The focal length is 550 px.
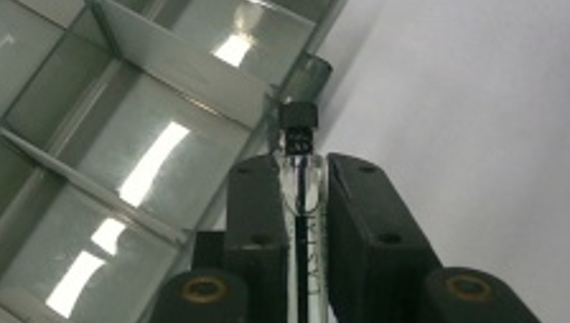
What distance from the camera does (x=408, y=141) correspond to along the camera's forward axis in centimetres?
20.3

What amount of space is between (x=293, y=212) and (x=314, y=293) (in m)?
0.01

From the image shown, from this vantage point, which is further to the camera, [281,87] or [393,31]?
[393,31]

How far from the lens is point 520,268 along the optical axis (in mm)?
194

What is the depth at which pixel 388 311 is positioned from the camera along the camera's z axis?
7.5 centimetres

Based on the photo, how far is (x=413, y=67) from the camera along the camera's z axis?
210 millimetres

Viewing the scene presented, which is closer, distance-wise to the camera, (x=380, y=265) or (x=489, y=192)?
(x=380, y=265)

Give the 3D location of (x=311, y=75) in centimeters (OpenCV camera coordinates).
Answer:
(0.8, -2.6, 16.9)

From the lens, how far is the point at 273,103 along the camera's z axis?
0.16 meters

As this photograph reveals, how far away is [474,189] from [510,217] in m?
0.01

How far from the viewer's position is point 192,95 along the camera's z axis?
0.639ft

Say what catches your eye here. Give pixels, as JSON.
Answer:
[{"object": "small clear vial", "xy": [304, 240]}]

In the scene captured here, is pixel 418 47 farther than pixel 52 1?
Yes

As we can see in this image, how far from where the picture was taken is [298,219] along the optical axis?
0.09 m

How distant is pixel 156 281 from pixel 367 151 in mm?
87

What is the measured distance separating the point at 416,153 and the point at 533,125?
0.151ft

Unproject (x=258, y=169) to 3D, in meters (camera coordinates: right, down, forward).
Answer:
(-0.005, 0.001, 0.095)

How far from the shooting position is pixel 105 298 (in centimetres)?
17.9
